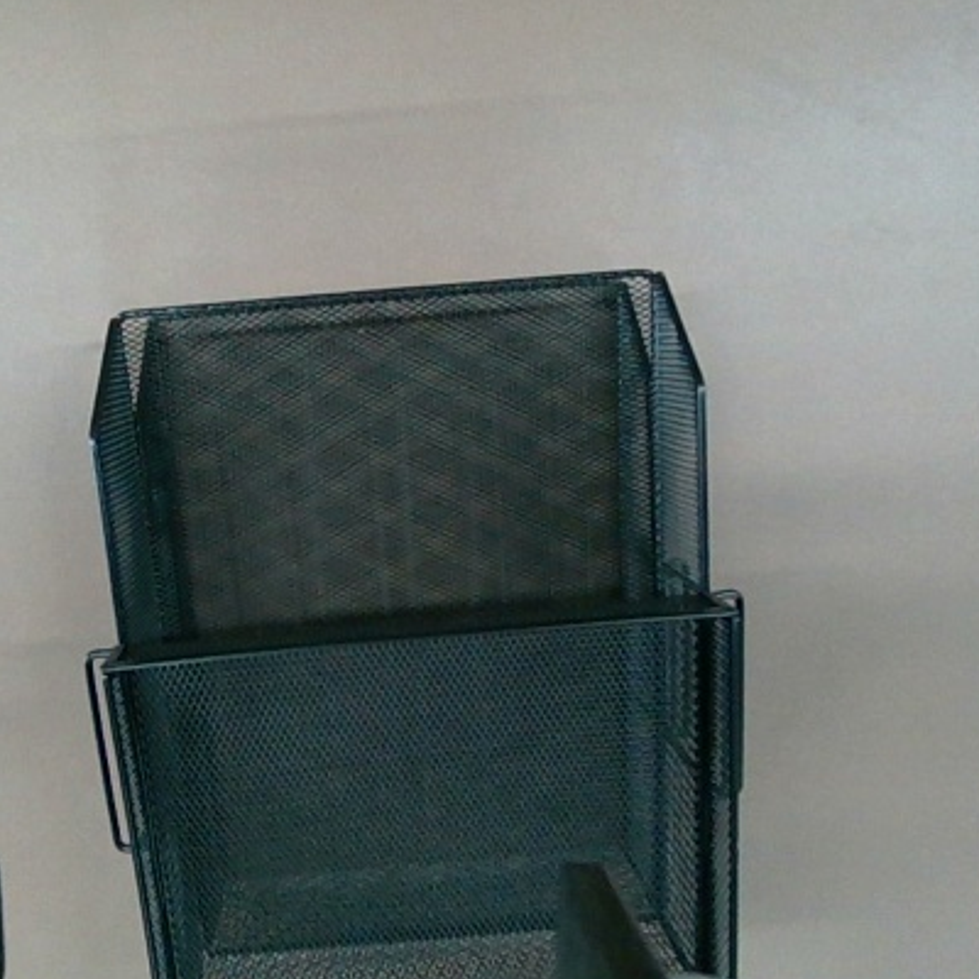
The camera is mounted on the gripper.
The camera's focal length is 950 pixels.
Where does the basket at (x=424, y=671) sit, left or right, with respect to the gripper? right
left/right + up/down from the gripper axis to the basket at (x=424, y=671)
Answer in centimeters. right 5.4 cm; down 5.1 cm
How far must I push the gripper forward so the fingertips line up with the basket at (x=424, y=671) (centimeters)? approx. 34.9 cm
